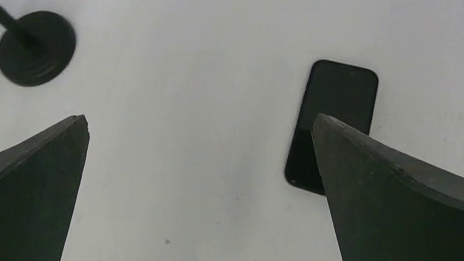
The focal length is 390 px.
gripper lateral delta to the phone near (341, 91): right 15.7 centimetres
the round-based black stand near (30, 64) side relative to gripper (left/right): left
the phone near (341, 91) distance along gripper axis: 18.5 centimetres
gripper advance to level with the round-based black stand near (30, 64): 26.0 centimetres
